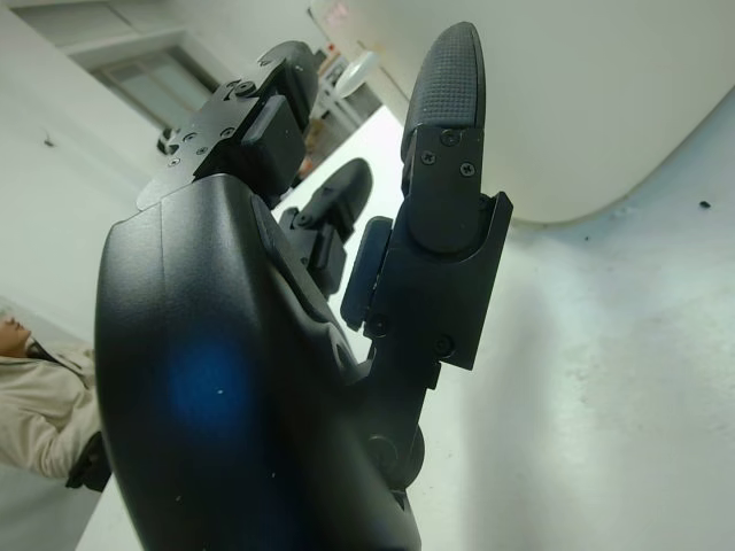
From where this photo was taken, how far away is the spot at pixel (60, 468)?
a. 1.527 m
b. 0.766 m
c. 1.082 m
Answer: b.
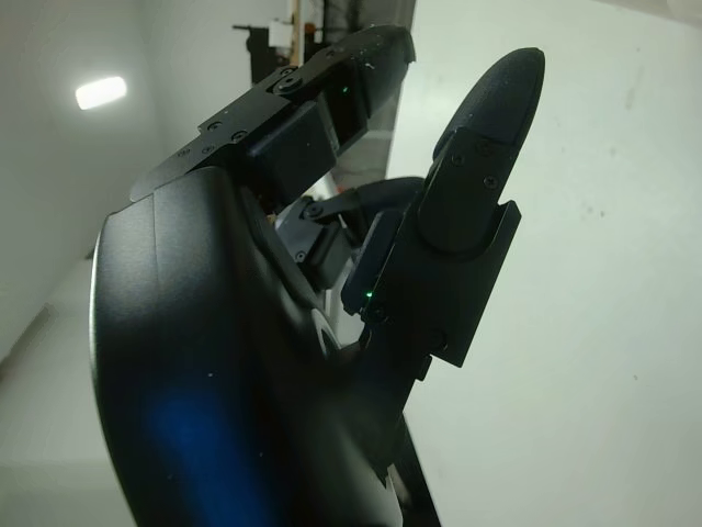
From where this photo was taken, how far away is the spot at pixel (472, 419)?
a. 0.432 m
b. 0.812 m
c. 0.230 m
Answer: a.
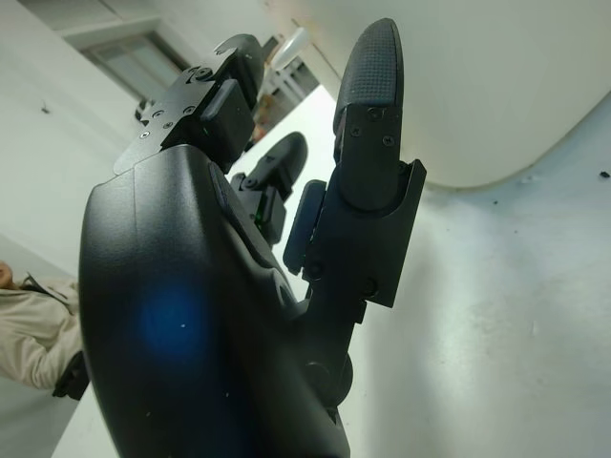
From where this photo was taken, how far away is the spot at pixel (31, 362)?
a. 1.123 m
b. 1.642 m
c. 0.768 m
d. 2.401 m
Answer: c.
